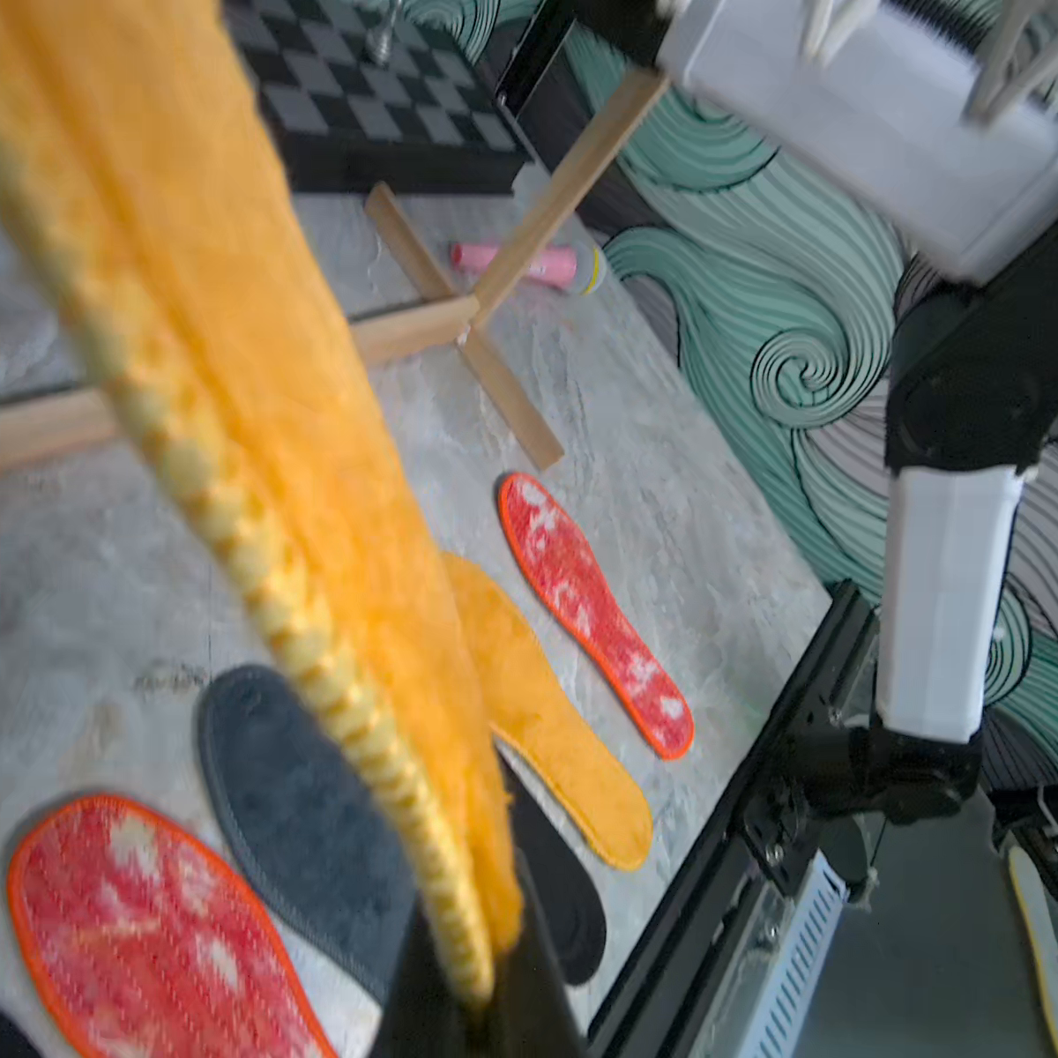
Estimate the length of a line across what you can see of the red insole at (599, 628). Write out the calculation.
Real span ≈ 24.0 cm
Edges: (507, 478), (678, 757)
Span in the image = √((678 - 507)² + (757 - 478)²) = 327 px
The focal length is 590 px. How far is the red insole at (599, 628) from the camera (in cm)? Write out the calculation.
Distance from the camera = focal length · real span / span in the image = 590 · 24.0 / 327 = 43.3 cm
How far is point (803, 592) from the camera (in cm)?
66.2
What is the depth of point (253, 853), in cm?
28.1
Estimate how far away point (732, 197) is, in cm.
67.5
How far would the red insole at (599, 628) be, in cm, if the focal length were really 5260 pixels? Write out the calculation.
Distance from the camera = focal length · real span / span in the image = 5260 · 24.0 / 327 = 386.1 cm
